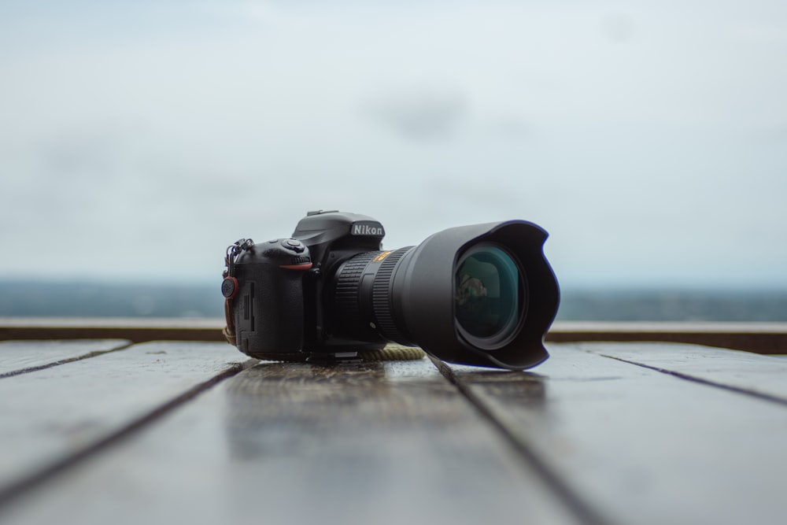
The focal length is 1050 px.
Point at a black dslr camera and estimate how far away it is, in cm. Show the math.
Position in the image: (391, 293)
Edges: (223, 291), (559, 293)
Span in the image = sqrt((559 - 223)^2 + (293 - 291)^2) = 336 px
Physical span ≈ 24.3 cm
Distance from the camera = focal length * physical span / span in the image = 1050 * 24.3 / 336 = 75.9 cm
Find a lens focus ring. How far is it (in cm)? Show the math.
Position in the image: (387, 297)
Edges: (386, 338), (391, 253)
Span in the image = sqrt((391 - 386)^2 + (338 - 253)^2) = 85 px
Physical span ≈ 6.2 cm
Distance from the camera = focal length * physical span / span in the image = 1050 * 6.2 / 85 = 76.6 cm
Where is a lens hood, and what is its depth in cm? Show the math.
Position in the image: (445, 301)
Edges: (391, 296), (558, 293)
Span in the image = sqrt((558 - 391)^2 + (296 - 293)^2) = 167 px
Physical span ≈ 11.5 cm
Distance from the camera = focal length * physical span / span in the image = 1050 * 11.5 / 167 = 72.3 cm
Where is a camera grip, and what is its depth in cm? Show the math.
Position in the image: (271, 299)
Edges: (266, 357), (275, 239)
Span in the image = sqrt((275 - 266)^2 + (357 - 239)^2) = 118 px
Physical span ≈ 9.0 cm
Distance from the camera = focal length * physical span / span in the image = 1050 * 9.0 / 118 = 80.1 cm
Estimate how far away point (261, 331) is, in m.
0.79
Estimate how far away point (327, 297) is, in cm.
82.6
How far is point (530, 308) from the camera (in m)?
0.75
